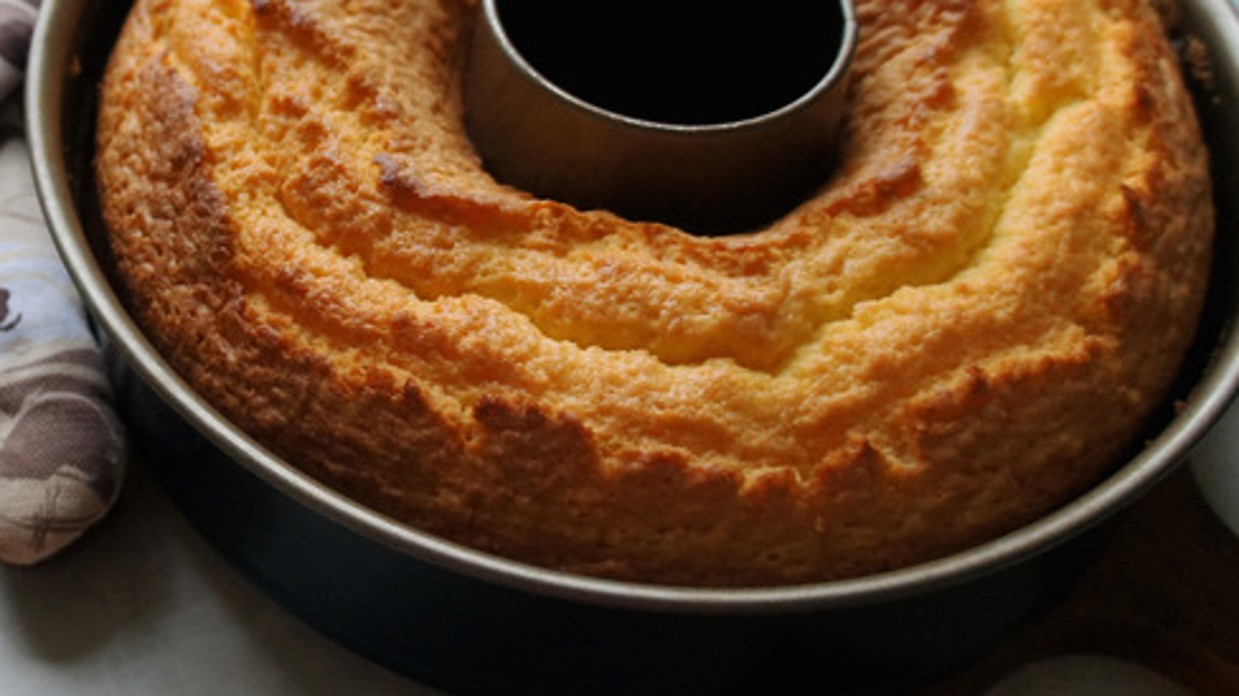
From the camera's viewpoint, the farther of the golden brown cake crust and the pan center tube is the pan center tube.
The distance between the lens and pixel [1054, 194] is 46 centimetres.
The z-distance from the camera to pixel [341, 339] is 45 centimetres.
